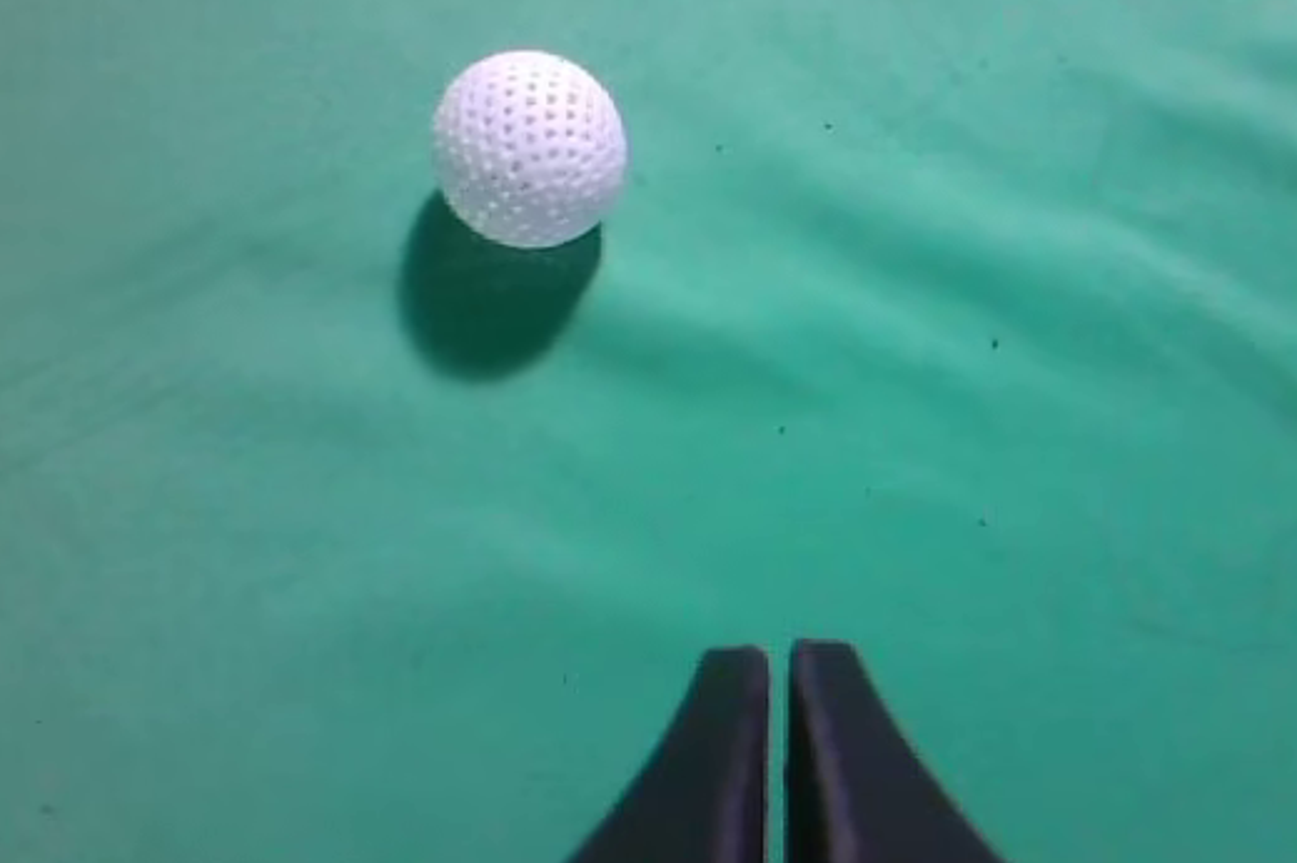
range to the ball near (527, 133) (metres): 0.24
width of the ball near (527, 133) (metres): 0.04
